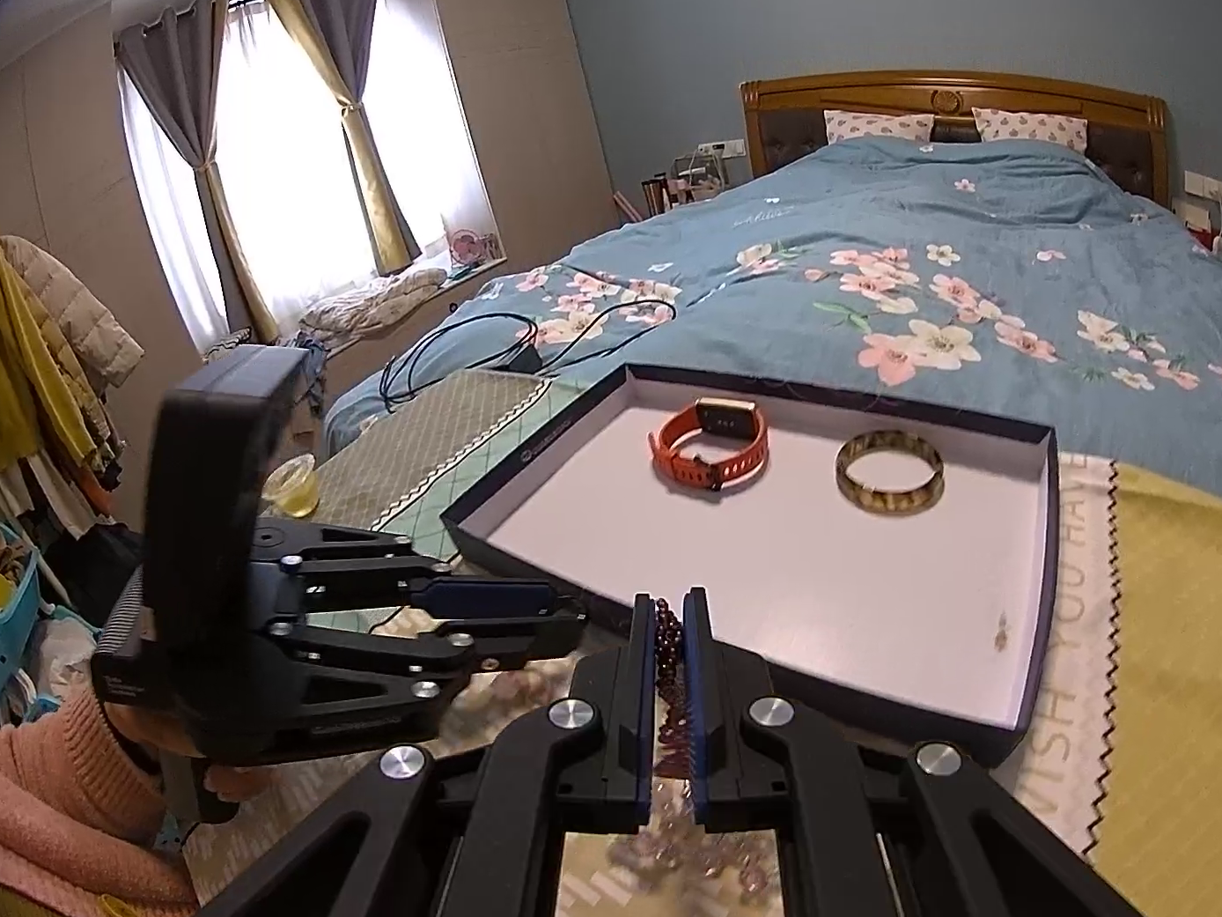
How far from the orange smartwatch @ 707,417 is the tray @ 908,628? about 18.7 centimeters
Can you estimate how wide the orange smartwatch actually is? about 7.1 centimeters
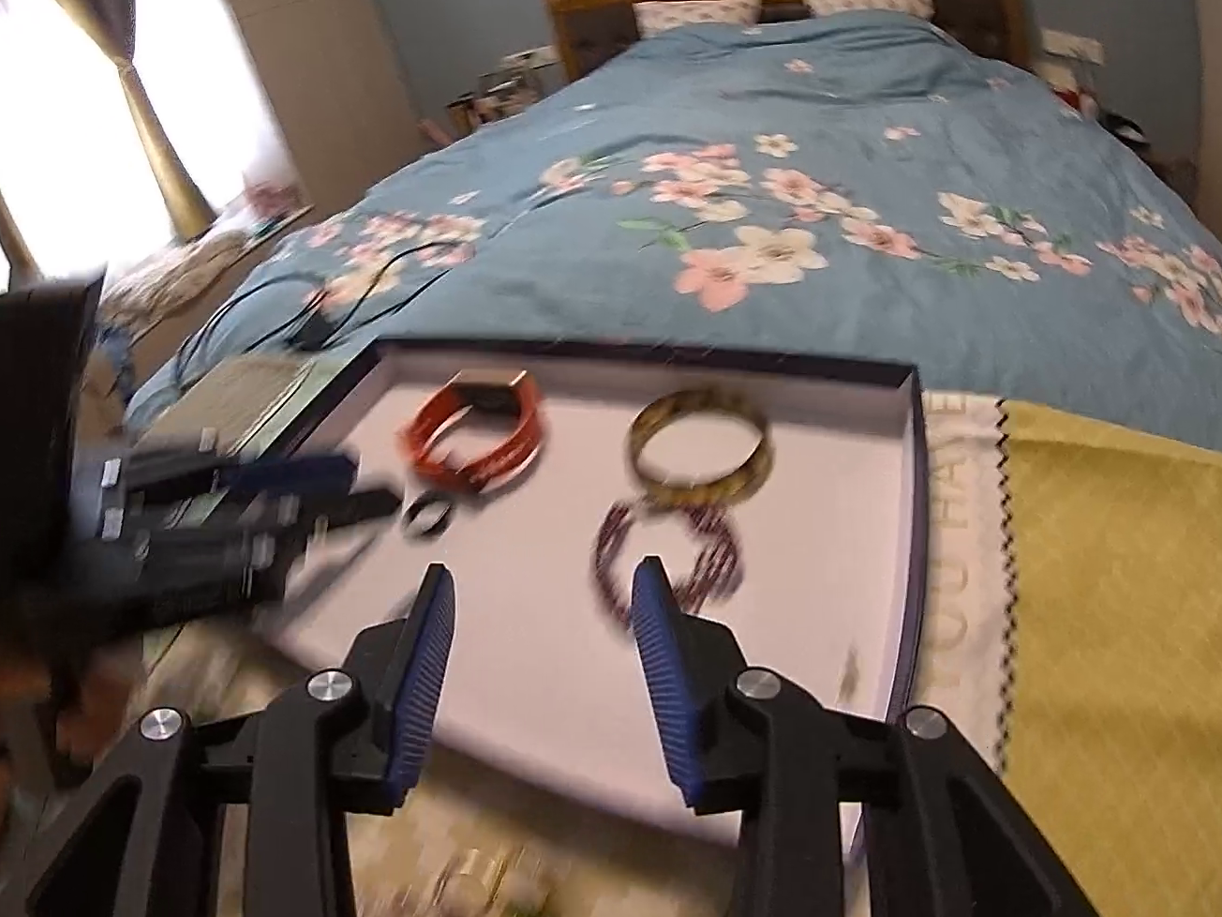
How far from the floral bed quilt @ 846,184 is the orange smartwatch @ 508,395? about 61.1 centimeters
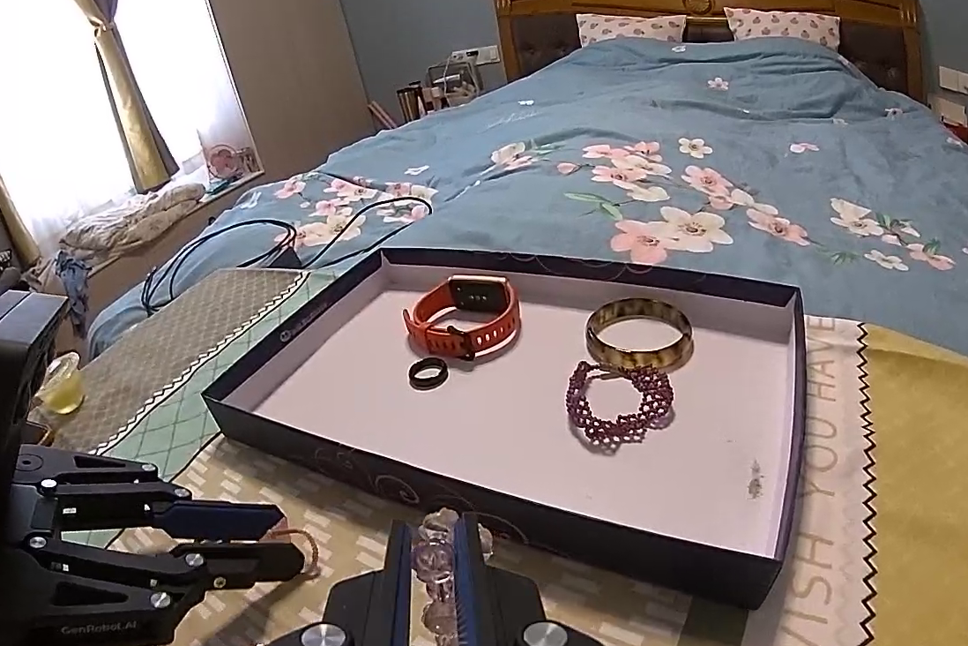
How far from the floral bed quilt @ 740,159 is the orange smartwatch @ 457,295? about 71.4 centimeters
